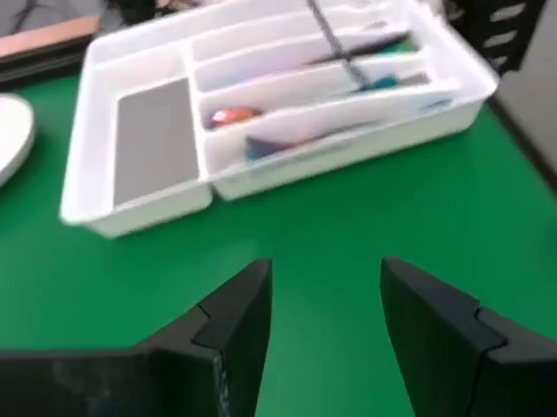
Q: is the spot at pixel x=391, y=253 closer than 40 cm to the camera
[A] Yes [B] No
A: A
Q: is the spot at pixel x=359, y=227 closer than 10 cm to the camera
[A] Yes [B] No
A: B
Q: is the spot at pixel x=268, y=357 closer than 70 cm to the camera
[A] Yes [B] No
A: A
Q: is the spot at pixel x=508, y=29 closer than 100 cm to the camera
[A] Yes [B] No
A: A
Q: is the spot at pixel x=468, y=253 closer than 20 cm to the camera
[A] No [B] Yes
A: A
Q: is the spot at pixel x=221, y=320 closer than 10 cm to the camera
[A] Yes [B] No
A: A
